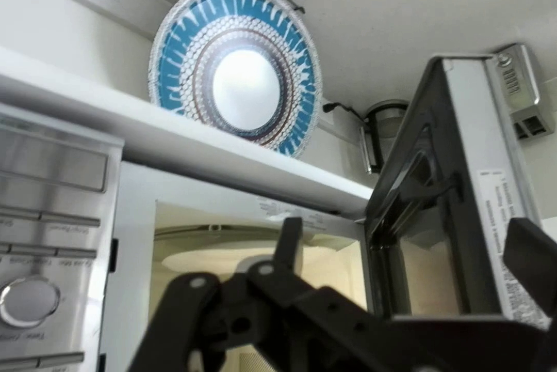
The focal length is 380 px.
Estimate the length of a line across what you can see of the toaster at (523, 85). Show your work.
True size ≈ 26.5 cm
Edge pixels: (510, 44), (539, 136)
Size in pixels = √((539 - 510)² + (136 - 44)²) = 96 px
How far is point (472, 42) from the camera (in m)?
1.002
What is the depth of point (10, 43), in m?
0.568
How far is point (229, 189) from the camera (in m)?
0.400
